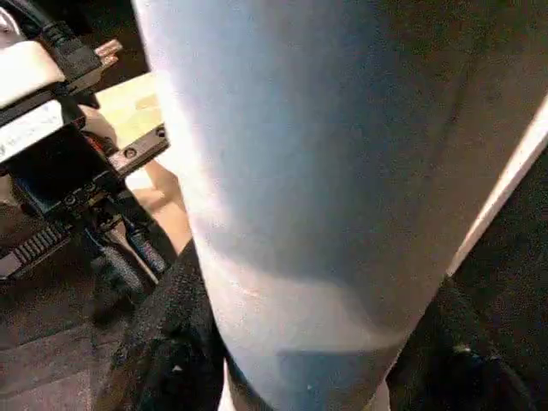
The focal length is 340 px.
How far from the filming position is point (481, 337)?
69 millimetres

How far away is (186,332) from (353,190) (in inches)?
1.90

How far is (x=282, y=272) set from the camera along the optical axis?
0.172ft

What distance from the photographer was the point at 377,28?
0.03 m

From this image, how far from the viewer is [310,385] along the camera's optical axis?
0.235ft

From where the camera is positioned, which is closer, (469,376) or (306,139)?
(306,139)

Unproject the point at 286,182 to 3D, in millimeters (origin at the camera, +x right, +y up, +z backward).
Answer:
(2, 3, -42)

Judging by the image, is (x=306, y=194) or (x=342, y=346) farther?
(x=342, y=346)

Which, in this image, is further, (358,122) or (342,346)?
(342,346)

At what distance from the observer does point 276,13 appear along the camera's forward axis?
0.108 feet

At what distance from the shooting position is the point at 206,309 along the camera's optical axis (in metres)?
0.08

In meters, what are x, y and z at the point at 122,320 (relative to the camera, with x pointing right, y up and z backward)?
(-0.095, -0.073, -0.215)

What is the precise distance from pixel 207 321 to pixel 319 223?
0.142 ft

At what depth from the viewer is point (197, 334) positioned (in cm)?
7.2

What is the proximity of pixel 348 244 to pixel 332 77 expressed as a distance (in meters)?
0.02

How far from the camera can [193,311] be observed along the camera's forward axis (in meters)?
0.07

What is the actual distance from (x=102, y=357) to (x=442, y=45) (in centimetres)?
23.0
